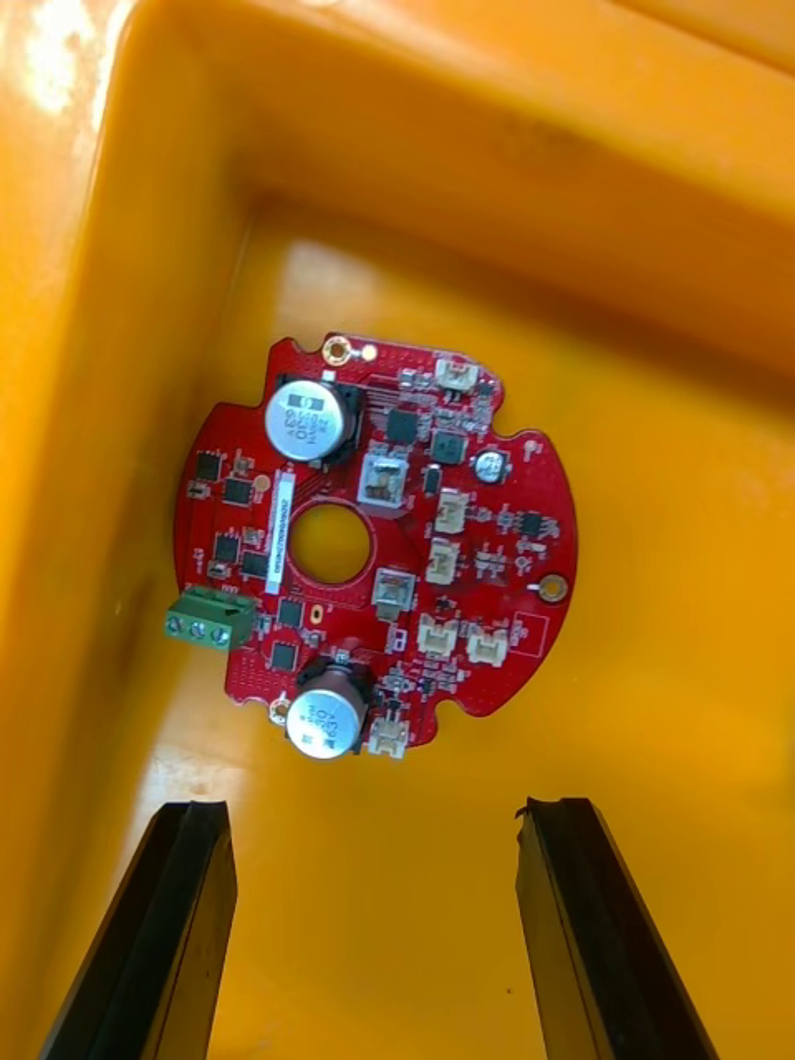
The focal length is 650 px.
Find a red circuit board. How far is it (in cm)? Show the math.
Pixel: (505, 542)
Edge pixels: (175, 510), (574, 576)
Span in pixels = √((574 − 175)² + (576 − 510)²) = 404 px
Actual span ≈ 9.2 cm
Distance from the camera = focal length × actual span / span in pixels = 650 × 9.2 / 404 = 14.8 cm
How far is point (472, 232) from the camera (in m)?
0.126
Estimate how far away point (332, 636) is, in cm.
15.2
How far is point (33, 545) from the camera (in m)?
0.099
